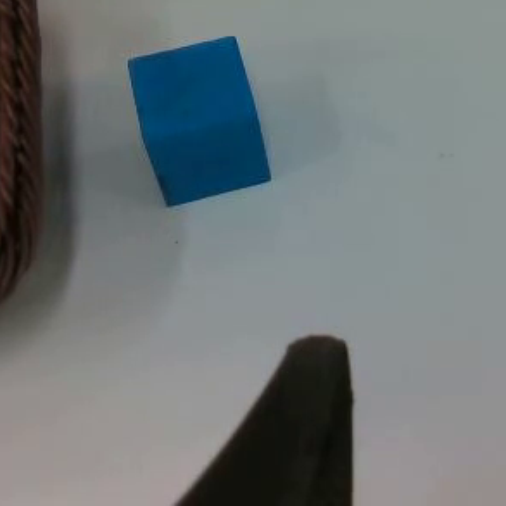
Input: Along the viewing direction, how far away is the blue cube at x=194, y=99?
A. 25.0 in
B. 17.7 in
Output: B
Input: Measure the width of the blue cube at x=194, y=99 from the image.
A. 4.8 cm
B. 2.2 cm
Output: A
